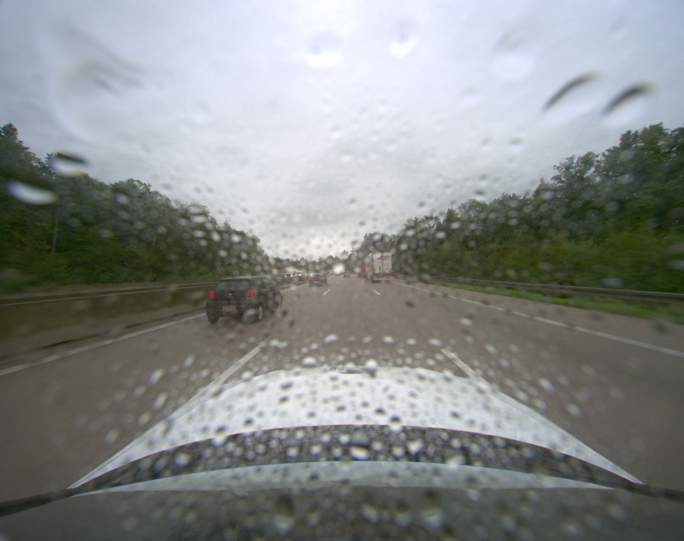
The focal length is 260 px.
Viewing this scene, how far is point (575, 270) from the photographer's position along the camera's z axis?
47.4 feet

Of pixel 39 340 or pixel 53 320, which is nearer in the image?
pixel 39 340

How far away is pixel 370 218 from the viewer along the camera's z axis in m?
31.2

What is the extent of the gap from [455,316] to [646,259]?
10.8m

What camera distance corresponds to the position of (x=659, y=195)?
30996 millimetres

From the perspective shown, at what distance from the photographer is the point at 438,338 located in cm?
567

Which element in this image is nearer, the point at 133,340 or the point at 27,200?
the point at 133,340

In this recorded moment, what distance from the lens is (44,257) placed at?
40996 mm

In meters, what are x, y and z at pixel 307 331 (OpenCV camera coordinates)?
(-1.02, 1.61, 6.67)

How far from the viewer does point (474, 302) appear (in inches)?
466

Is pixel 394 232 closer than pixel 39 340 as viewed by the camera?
No

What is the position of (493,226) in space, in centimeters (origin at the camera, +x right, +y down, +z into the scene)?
(3401, -968, 5955)

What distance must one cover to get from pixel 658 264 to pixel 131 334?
66.4 feet

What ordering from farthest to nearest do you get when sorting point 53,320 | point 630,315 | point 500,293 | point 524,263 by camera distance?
1. point 524,263
2. point 500,293
3. point 630,315
4. point 53,320

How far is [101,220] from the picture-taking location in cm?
6535

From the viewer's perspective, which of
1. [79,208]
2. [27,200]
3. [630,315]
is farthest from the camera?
[79,208]

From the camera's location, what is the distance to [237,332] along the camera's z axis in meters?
6.19

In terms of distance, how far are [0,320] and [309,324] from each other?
6198 millimetres

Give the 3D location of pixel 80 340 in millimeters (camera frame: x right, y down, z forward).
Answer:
(-6377, 1685, 6136)

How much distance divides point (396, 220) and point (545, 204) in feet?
168

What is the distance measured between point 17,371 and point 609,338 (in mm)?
11015

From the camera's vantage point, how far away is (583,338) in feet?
17.9

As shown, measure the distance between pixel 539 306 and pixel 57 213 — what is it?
85.1 m
